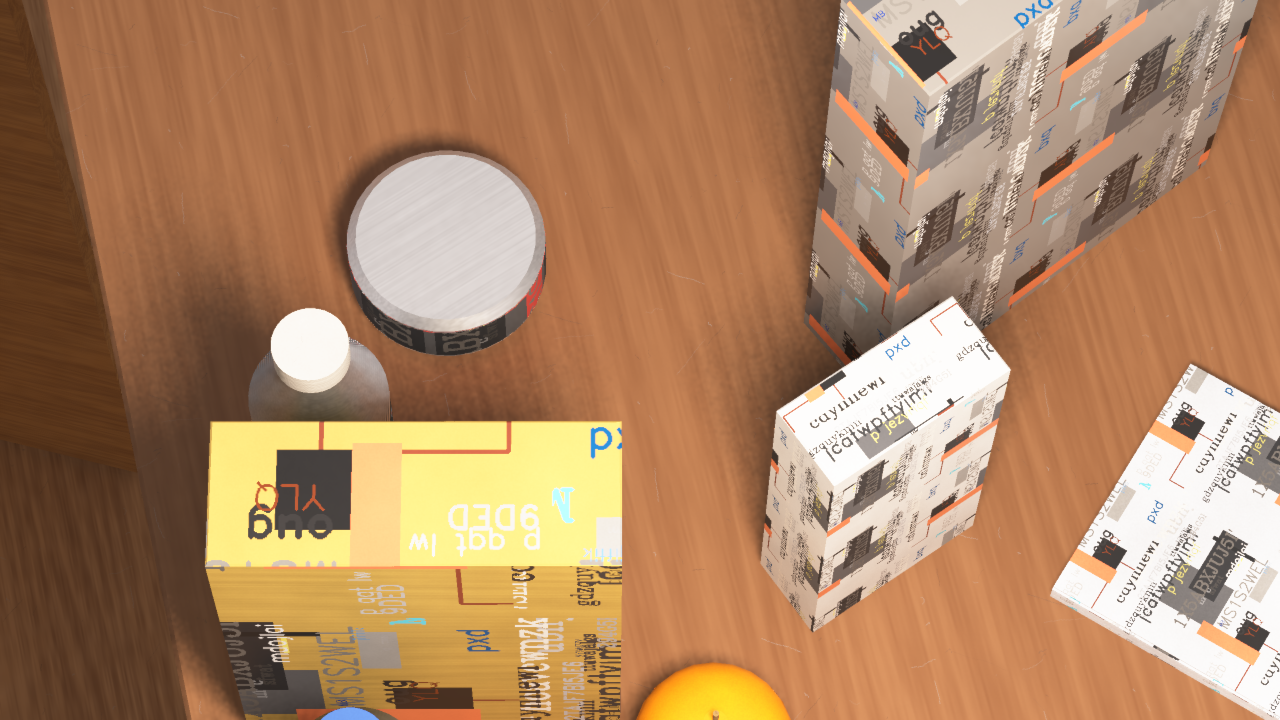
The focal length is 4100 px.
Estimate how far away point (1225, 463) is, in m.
1.742
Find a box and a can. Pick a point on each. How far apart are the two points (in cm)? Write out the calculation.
Box: at (419, 567), depth ≈ 152.2 cm
Can: at (447, 253), depth ≈ 174.8 cm
Gap across the image ≈ 12.2 cm
Depth gap = 174.8 - 152.2 = 22.6 cm
Straight-line distance = √(gap across the image² + depth gap²) = √(12.2² + 22.6²) = 25.7 cm
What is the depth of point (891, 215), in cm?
159.3
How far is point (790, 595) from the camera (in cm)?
171.8
